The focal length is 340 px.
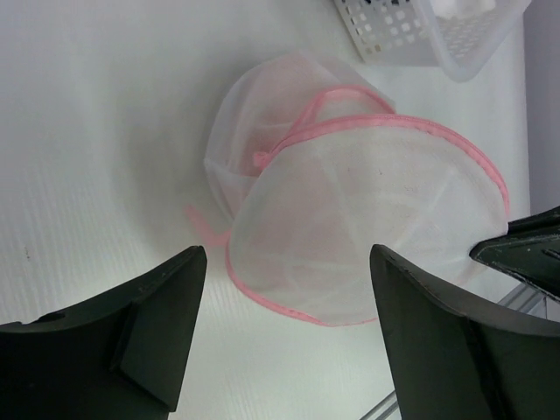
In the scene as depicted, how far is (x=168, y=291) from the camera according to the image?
10.3 cm

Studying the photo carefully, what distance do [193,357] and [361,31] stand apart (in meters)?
0.33

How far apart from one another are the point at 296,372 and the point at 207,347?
102mm

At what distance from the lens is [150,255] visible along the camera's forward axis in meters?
0.24

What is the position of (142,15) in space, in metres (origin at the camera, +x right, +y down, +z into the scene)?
(-0.097, -0.132, 0.229)

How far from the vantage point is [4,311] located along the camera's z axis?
19.5cm

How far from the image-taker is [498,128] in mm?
547

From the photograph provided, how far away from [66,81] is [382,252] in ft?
0.69

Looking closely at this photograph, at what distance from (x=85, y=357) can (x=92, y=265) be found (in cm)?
18.0

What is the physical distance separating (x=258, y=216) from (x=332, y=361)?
0.775ft

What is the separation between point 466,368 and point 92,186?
22.4 cm

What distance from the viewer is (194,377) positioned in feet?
0.87

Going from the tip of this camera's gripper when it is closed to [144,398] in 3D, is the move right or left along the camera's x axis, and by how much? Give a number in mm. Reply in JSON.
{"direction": "left", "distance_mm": 37}

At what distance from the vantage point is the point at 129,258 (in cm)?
23.3

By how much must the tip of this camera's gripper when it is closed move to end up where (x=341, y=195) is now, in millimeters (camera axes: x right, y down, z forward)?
(29, -27, 29)

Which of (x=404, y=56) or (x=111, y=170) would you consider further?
(x=404, y=56)

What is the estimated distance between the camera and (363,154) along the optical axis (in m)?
0.17

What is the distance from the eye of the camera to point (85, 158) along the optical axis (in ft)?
0.70

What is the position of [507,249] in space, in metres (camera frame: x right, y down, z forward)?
(0.129, 0.023, 0.196)

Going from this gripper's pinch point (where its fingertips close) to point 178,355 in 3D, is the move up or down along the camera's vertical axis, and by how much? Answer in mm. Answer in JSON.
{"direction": "down", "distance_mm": 29}

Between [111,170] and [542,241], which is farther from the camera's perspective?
[111,170]

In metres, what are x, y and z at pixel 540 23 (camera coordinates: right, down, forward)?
(0.446, -0.327, 0.590)

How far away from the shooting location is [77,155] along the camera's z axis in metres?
0.21

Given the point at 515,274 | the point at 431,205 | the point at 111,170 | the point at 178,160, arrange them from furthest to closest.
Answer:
the point at 178,160
the point at 111,170
the point at 515,274
the point at 431,205

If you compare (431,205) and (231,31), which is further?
(231,31)

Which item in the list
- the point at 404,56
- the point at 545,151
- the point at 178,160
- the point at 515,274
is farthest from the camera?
the point at 545,151

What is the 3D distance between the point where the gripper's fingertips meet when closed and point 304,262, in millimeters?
45
